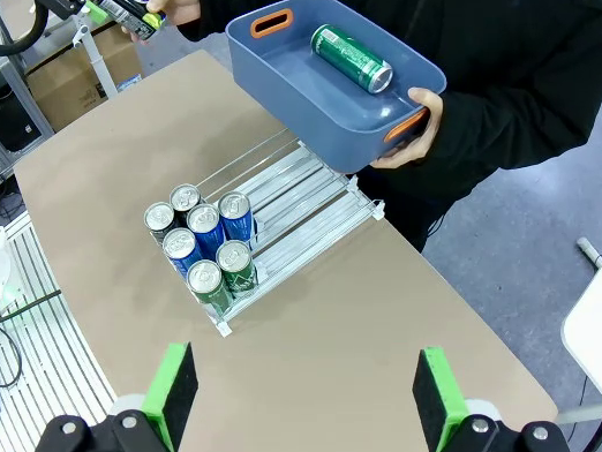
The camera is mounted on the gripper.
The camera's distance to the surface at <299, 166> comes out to 0.85 m.
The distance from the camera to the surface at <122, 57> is 1.85 m.
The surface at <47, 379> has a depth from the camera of 0.76 m.
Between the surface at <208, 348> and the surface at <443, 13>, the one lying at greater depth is the surface at <208, 348>.
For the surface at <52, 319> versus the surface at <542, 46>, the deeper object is the surface at <52, 319>.
